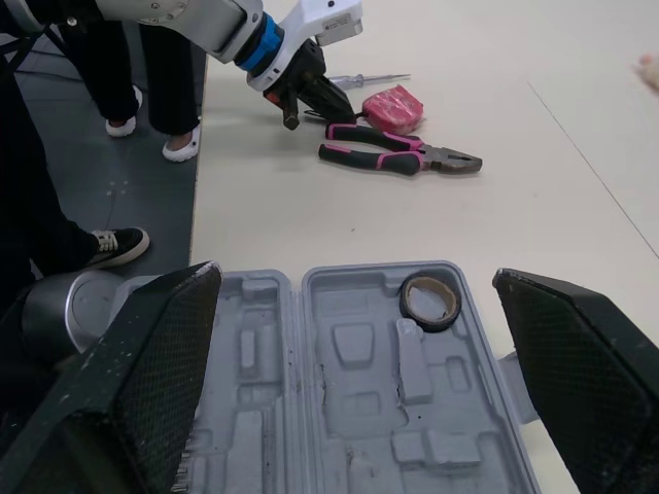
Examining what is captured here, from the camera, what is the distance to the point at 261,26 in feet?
1.121

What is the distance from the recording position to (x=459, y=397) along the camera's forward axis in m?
0.253

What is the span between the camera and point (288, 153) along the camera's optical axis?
1.306 feet

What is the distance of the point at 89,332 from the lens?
0.324 meters

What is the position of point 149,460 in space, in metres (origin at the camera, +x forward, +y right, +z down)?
(0.064, -0.028, 0.034)

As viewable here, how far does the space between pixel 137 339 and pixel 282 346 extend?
0.206 metres

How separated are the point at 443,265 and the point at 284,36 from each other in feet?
0.784

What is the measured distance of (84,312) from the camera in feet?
1.080

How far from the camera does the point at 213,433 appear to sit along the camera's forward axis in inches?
9.27

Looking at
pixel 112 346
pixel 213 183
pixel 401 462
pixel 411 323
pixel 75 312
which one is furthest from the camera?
pixel 213 183

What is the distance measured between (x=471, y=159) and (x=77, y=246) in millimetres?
960

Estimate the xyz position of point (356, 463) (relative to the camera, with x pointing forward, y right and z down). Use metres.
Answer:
(0.231, 0.017, 0.123)

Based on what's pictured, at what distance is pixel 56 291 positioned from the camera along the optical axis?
330 millimetres

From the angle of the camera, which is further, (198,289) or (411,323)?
(411,323)

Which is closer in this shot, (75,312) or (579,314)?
(579,314)

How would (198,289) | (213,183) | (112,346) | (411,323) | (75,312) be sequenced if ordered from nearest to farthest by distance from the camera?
(112,346) → (198,289) → (411,323) → (75,312) → (213,183)

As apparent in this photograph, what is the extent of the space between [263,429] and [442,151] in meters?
0.285

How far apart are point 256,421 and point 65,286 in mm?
211

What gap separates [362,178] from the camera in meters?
0.381

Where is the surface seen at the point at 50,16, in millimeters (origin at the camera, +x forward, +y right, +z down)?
(284, -193, -162)

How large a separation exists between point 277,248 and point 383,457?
0.561 ft

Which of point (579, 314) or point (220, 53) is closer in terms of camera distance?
point (579, 314)

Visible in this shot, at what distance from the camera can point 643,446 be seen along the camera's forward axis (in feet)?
0.198
